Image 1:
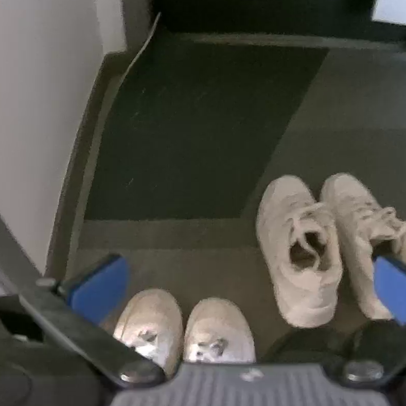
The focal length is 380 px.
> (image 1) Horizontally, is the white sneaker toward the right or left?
right
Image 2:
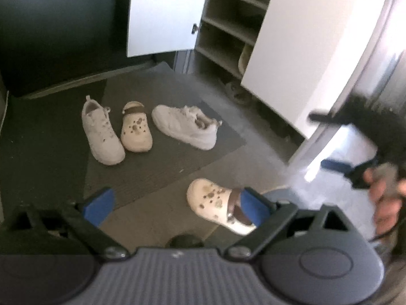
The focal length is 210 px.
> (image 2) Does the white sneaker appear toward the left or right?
left
